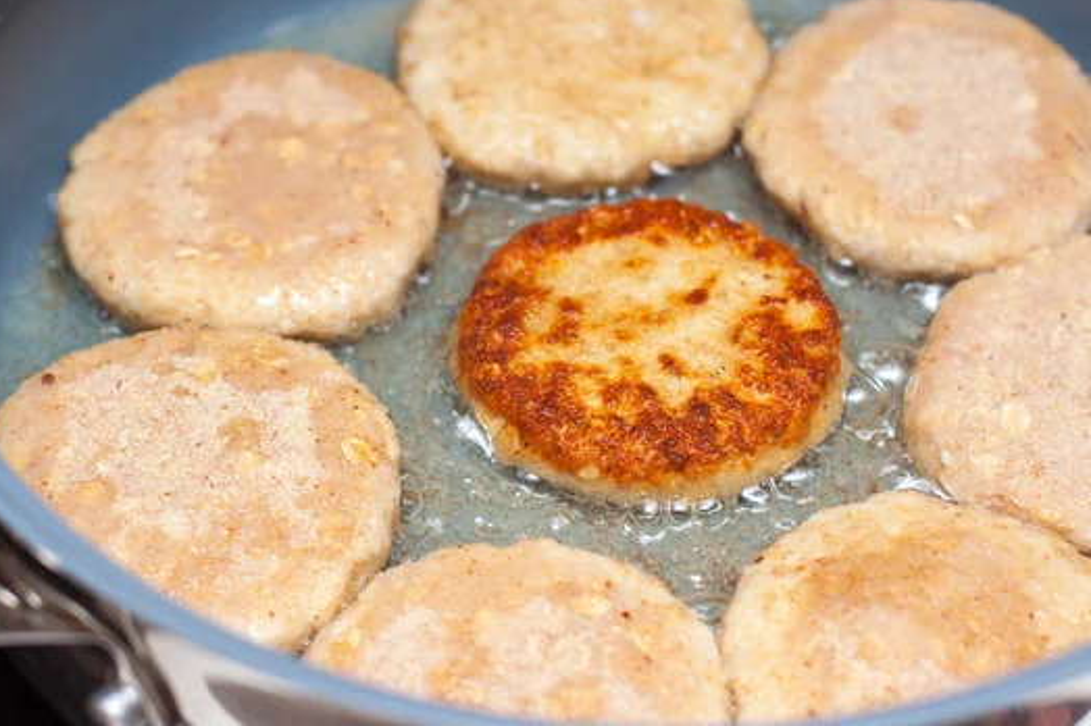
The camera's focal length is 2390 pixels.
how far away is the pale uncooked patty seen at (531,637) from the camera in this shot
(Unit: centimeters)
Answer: approx. 46.0 centimeters
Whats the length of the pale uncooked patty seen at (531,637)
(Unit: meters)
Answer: approx. 0.073 meters
